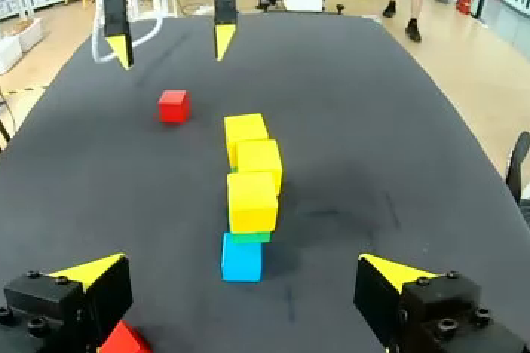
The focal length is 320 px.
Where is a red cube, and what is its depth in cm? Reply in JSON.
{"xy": [123, 352], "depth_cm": 16.7}
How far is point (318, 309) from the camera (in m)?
0.223
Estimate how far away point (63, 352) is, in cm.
5.2
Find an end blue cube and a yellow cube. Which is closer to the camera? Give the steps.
End blue cube: at (239, 257), depth ~ 22.9 cm
Yellow cube: at (253, 200), depth ~ 19.3 cm
Compare the depths: 19.3 < 22.9
Answer: yellow cube
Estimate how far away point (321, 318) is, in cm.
21.7
